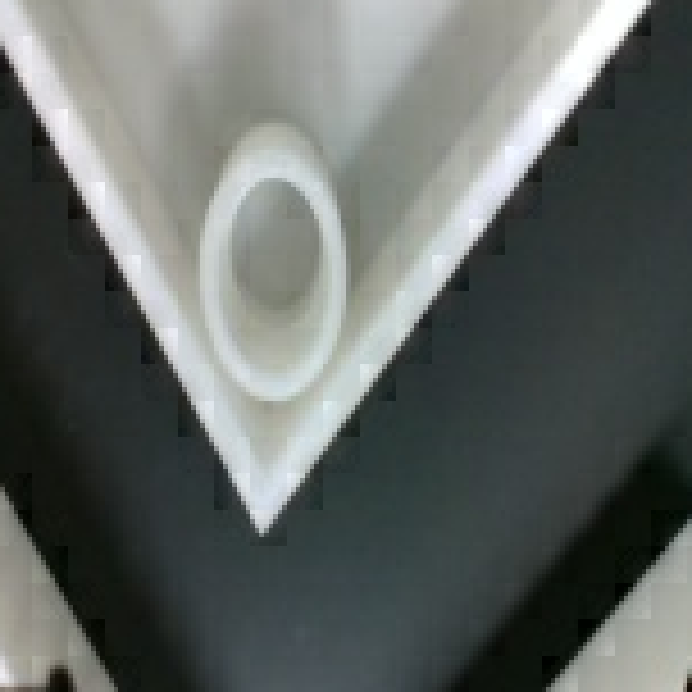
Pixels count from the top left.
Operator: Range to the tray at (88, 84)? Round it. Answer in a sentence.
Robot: The z-distance from the camera to the tray at (88, 84) is 6in.
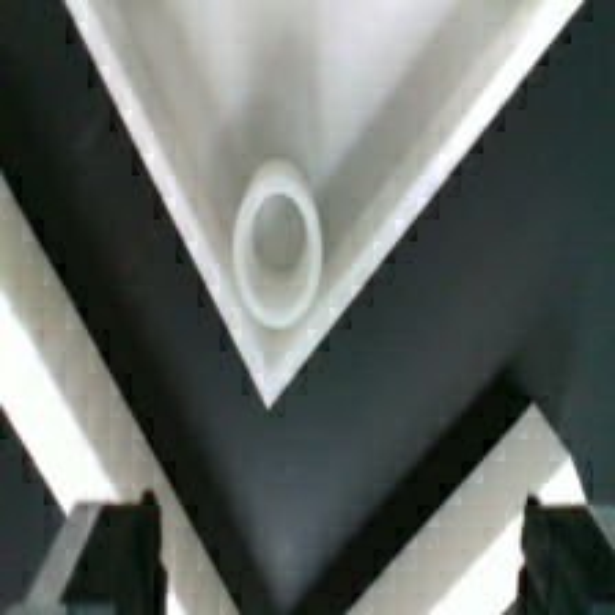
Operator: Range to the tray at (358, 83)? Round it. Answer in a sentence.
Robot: The z-distance from the camera to the tray at (358, 83) is 7in.
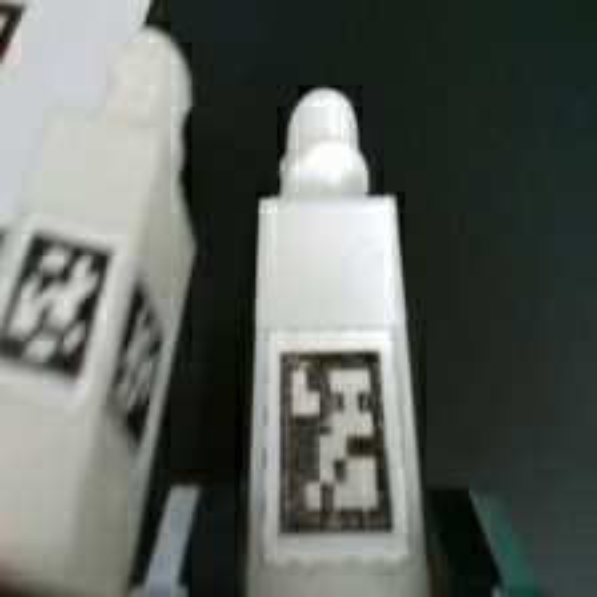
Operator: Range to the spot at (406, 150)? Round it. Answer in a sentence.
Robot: The z-distance from the camera to the spot at (406, 150) is 6in.
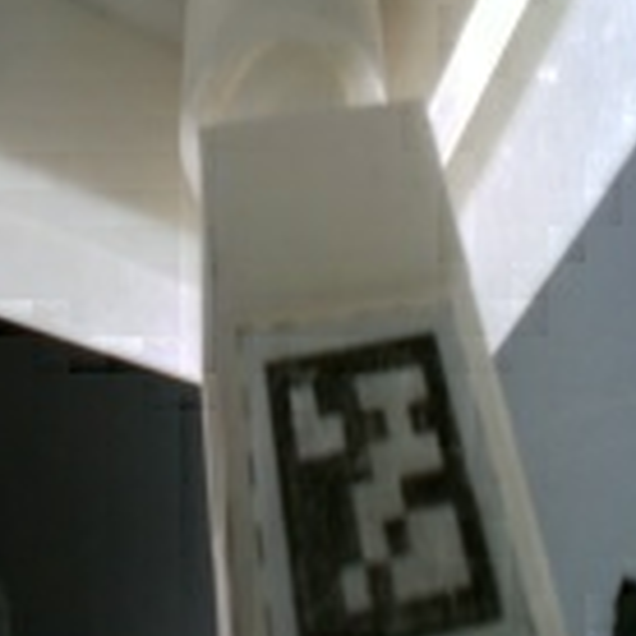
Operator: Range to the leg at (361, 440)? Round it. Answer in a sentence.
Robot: The z-distance from the camera to the leg at (361, 440) is 3in.
